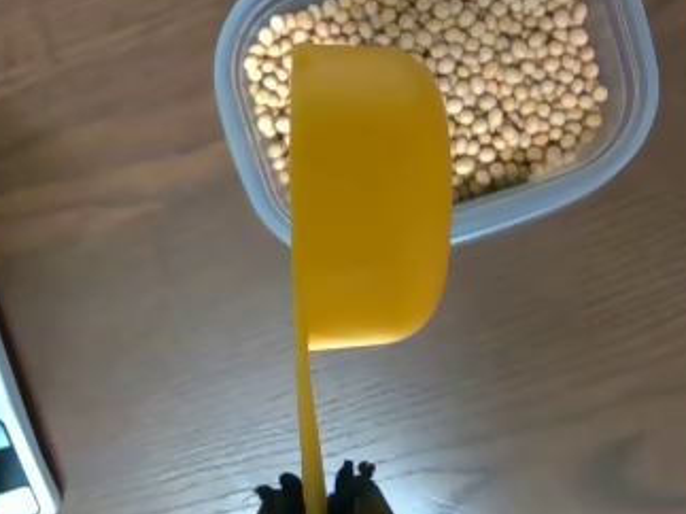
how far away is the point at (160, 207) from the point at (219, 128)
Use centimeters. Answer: 4.9 cm.
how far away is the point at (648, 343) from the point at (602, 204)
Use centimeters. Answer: 7.1 cm.
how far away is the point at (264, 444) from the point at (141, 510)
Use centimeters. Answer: 7.6 cm.
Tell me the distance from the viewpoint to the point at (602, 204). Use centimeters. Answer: 33.7 cm.
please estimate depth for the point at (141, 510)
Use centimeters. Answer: 34.9 cm.
